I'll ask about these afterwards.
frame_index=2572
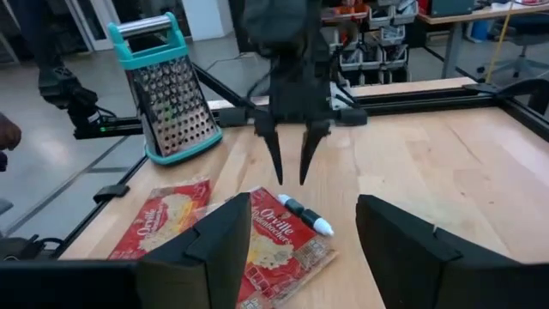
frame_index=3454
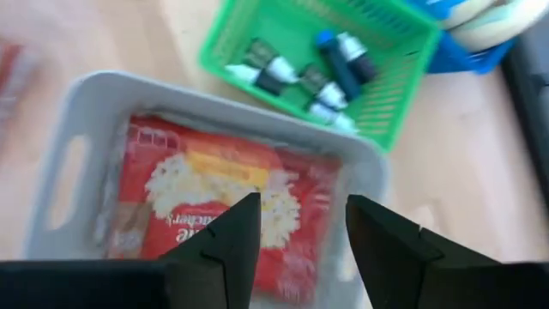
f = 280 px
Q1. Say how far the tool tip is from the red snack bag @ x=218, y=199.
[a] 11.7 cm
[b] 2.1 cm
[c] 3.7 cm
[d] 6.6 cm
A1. [a] 11.7 cm

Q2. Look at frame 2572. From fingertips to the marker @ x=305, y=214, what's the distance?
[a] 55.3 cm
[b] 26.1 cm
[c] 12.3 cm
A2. [b] 26.1 cm

